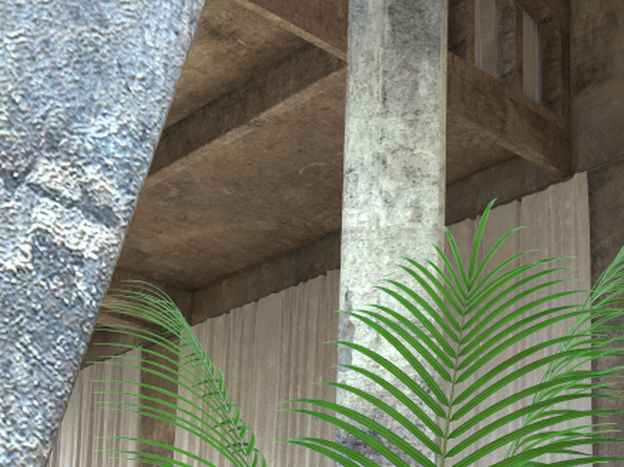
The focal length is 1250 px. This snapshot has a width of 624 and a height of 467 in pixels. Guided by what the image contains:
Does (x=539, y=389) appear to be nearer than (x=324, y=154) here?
Yes

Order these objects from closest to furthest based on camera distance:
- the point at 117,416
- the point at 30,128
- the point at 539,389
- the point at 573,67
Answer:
1. the point at 539,389
2. the point at 30,128
3. the point at 573,67
4. the point at 117,416

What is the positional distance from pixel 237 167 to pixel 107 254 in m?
15.5

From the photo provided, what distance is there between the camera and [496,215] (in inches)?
644

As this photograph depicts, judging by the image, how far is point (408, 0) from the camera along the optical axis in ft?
14.8

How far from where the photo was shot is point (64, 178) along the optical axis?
1.50 metres

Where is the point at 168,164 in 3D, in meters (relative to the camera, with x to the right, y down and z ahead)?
(-1.76, -0.84, 15.82)

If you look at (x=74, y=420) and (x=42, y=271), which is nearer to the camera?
(x=42, y=271)

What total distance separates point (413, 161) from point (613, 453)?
10.6 metres

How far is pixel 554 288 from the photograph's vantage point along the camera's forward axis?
50.2ft

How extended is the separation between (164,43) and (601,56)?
15.1 metres

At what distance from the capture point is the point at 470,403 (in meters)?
0.62

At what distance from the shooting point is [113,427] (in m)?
21.2

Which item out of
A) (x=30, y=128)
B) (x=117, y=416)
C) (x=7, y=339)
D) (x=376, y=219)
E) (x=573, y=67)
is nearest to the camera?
(x=7, y=339)

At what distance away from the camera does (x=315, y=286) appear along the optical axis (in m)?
18.5

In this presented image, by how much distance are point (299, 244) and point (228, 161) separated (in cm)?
271

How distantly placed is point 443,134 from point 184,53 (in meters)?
2.70

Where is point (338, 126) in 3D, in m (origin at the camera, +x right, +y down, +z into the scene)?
(0.30, -1.26, 16.03)

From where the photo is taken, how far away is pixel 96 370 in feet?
72.6

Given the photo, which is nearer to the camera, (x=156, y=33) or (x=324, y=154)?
(x=156, y=33)

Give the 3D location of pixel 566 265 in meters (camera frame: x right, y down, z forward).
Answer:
(2.95, 0.41, 15.30)

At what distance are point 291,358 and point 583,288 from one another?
16.0 ft

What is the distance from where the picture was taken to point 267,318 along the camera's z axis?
19.1 metres
